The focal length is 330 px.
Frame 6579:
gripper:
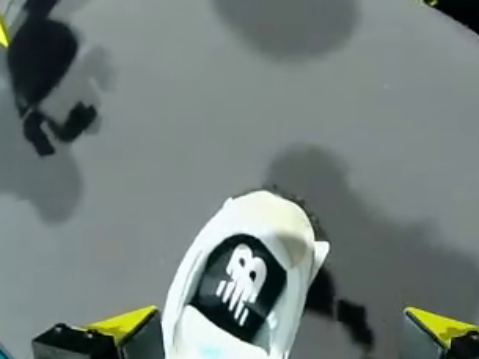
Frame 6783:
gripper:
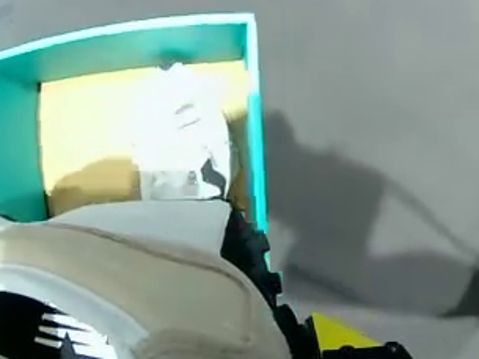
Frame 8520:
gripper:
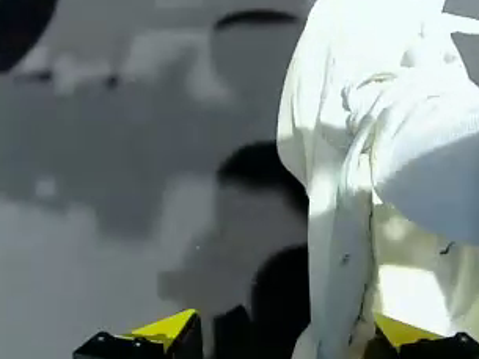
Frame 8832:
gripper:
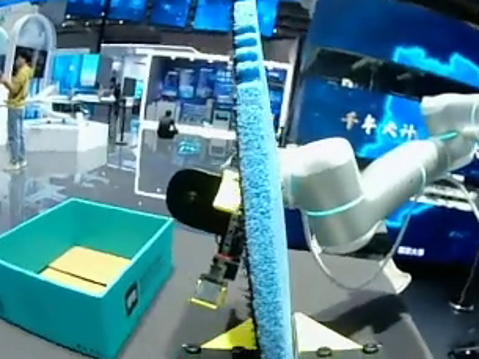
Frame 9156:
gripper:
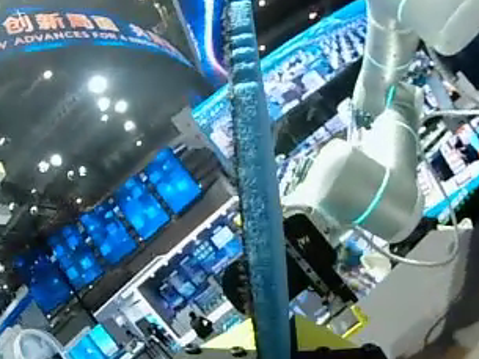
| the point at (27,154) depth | 486 centimetres |
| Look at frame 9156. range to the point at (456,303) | 50 centimetres |
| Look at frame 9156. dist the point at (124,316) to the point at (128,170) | 303 centimetres |
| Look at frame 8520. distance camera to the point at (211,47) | 21 centimetres |
